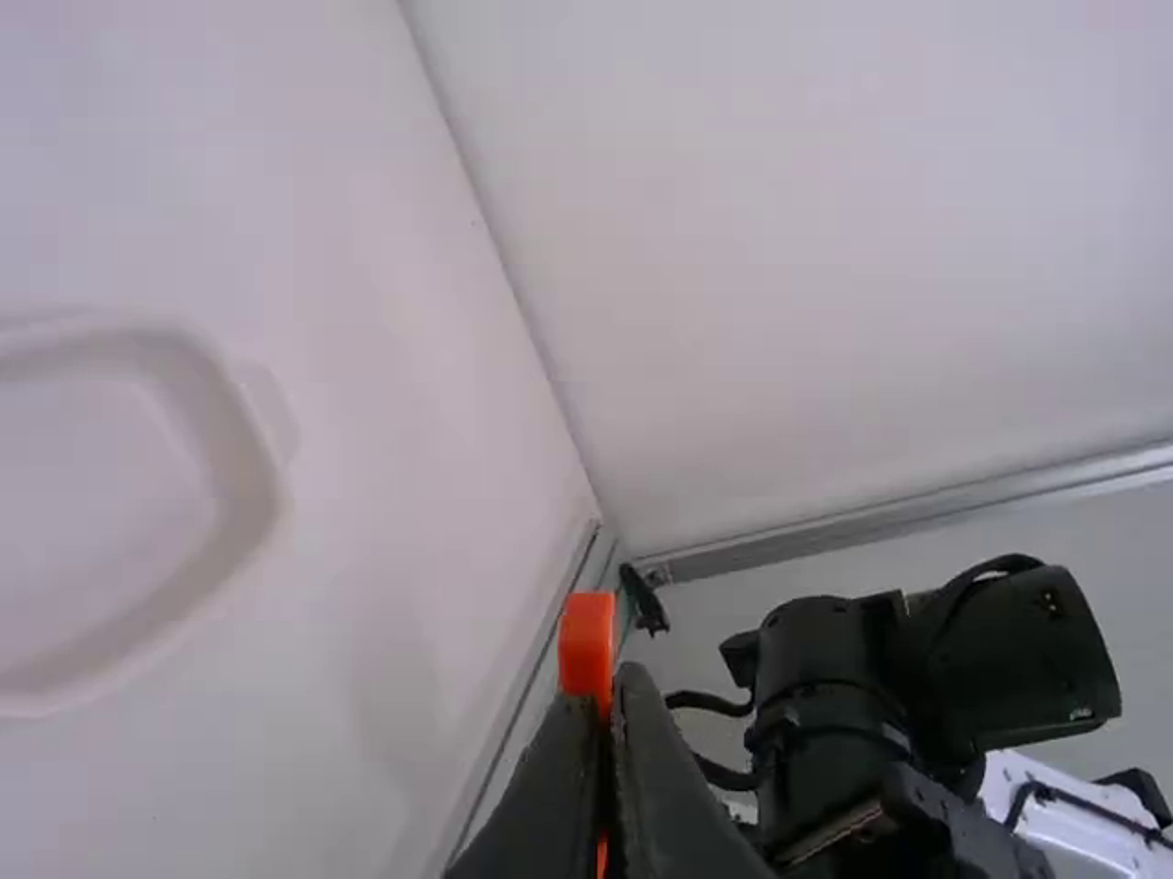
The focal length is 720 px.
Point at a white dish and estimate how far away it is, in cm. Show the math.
Location: (140, 495)
Opposite edges: (140, 326), (140, 667)
Size in pixels = 667 - 326 = 341 px
Real size ≈ 16.5 cm
Distance = focal length * real size / size in pixels = 720 * 16.5 / 341 = 34.8 cm
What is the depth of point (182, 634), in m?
0.325
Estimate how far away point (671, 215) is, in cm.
85.4
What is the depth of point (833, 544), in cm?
92.3
